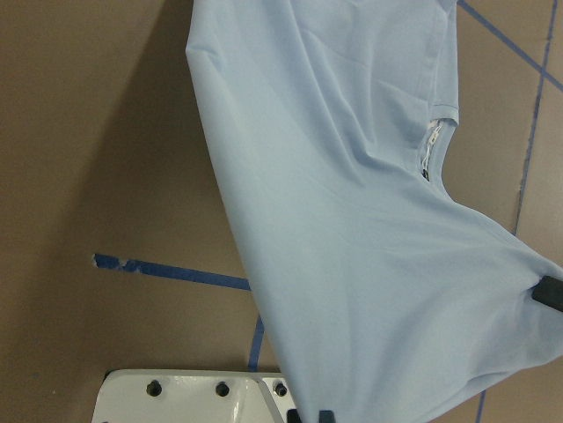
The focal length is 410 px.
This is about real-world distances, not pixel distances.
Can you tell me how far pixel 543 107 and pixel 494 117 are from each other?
0.424 feet

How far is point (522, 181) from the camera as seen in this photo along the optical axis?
1.984 ft

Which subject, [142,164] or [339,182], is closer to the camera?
[142,164]

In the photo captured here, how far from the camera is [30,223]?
28.4cm

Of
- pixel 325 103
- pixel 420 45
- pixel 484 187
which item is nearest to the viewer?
pixel 325 103

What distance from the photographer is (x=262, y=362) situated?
0.381m

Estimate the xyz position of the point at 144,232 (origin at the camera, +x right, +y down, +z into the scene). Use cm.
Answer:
(-10.9, 1.4, 32.4)

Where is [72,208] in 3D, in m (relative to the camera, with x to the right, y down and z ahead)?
(-0.152, -0.004, 0.298)

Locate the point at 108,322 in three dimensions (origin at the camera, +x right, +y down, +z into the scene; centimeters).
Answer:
(-13.2, 8.2, 31.2)

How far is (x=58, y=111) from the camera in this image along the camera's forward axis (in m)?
0.291

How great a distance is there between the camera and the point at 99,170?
1.004 ft

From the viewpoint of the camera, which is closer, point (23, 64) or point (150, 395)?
point (23, 64)

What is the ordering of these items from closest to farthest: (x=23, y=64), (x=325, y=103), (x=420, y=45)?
1. (x=23, y=64)
2. (x=325, y=103)
3. (x=420, y=45)

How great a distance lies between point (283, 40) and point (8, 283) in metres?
0.276

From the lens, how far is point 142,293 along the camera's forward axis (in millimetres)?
323

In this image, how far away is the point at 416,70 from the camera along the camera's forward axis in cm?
44.3

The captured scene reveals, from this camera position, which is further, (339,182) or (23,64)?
(339,182)

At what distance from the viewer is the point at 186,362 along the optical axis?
0.344 meters

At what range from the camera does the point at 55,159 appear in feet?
0.954

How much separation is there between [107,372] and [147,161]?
16.4 cm

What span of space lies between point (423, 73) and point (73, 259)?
15.33 inches

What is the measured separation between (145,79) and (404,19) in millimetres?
284

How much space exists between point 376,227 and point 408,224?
41 mm
